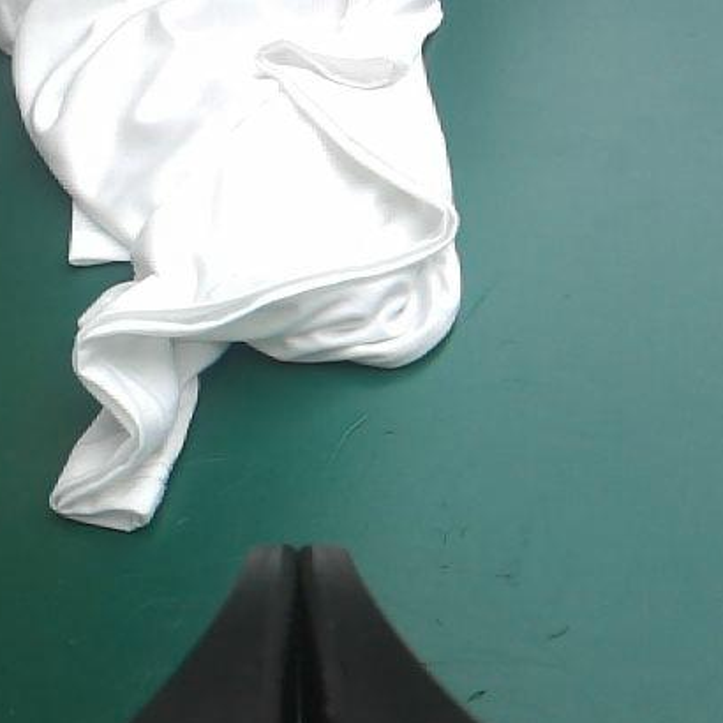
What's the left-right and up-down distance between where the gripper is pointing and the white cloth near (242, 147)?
left 2.3 cm, up 2.7 cm
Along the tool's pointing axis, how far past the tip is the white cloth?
36.0 cm
